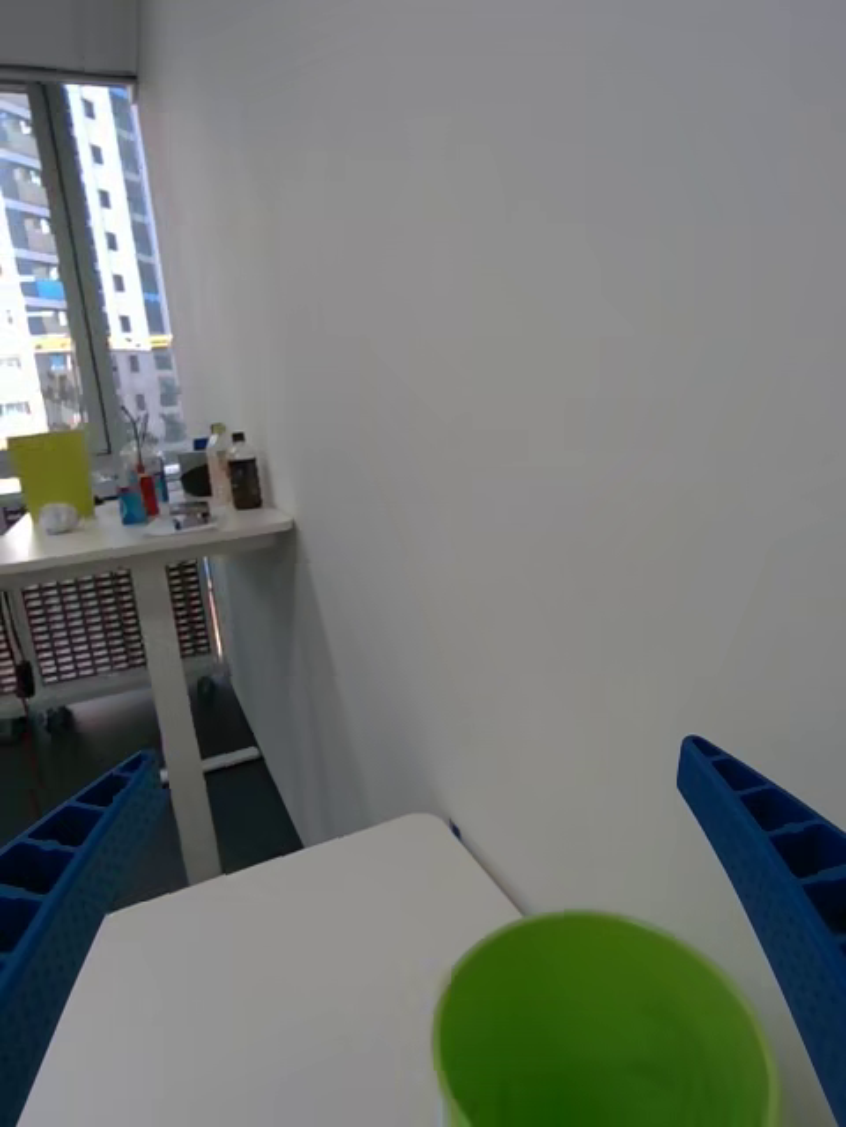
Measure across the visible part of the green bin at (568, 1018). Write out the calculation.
True size ≈ 16.0 cm
Edges: (436, 1019), (755, 1019)
Size in pixels = 755 − 436 = 319 px
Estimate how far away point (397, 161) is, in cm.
73.3
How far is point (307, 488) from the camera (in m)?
1.310
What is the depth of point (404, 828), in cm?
89.0
